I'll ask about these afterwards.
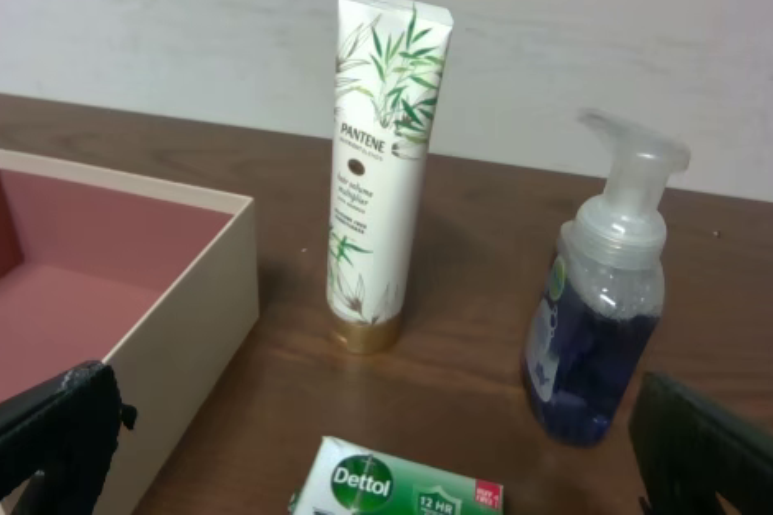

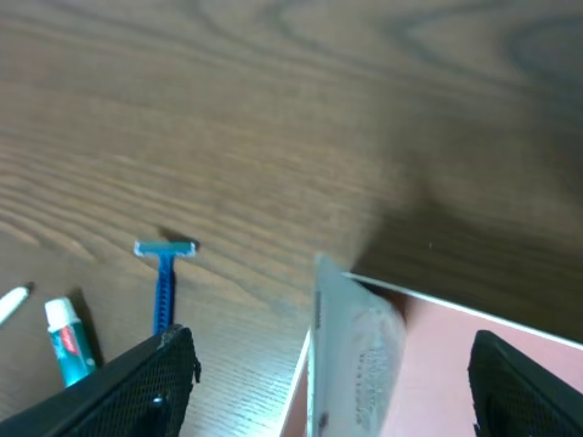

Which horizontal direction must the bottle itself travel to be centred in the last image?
Right

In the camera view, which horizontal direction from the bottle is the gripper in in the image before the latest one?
Left

